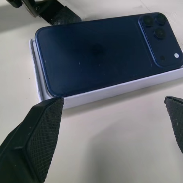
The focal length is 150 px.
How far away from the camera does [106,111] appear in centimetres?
16.1

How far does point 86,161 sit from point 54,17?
0.187m

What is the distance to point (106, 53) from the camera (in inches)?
6.55

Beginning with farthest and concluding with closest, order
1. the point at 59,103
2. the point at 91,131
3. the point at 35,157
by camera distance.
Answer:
the point at 91,131 → the point at 59,103 → the point at 35,157

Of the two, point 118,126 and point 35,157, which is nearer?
point 35,157

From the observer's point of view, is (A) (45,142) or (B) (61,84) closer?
(A) (45,142)

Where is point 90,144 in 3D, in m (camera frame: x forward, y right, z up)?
(0.141, -0.001, -0.049)

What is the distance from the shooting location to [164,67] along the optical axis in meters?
0.170

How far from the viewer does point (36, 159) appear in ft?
0.208

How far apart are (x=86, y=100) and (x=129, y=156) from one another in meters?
0.069

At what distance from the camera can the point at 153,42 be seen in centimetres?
17.7

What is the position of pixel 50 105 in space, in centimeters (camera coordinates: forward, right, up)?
(8.1, -2.2, -0.8)

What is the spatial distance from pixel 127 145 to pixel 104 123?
3.0 centimetres

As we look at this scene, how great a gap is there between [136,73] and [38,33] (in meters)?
0.117

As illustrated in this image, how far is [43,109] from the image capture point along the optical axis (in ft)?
0.248

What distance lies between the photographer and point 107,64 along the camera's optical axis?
6.40 inches

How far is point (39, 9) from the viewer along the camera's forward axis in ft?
0.627

